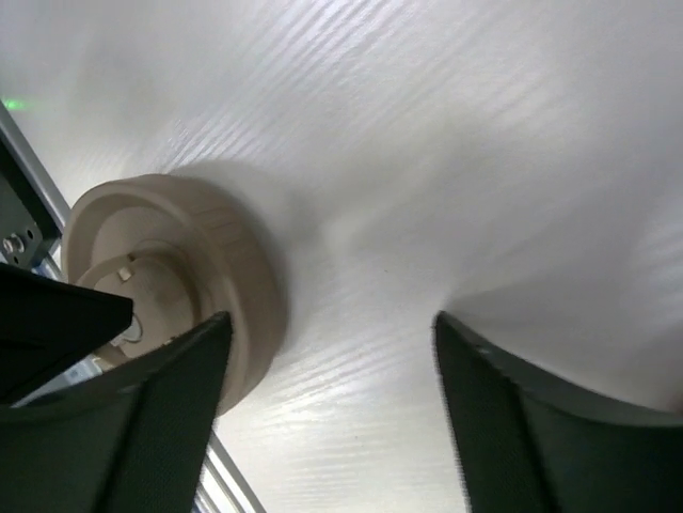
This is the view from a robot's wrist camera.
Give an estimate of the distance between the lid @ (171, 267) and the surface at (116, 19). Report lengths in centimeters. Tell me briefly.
~11 centimetres

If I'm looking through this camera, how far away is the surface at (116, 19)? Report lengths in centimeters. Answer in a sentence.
The surface at (116, 19) sits about 18 centimetres away.

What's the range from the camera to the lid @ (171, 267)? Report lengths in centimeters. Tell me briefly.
Roughly 17 centimetres.

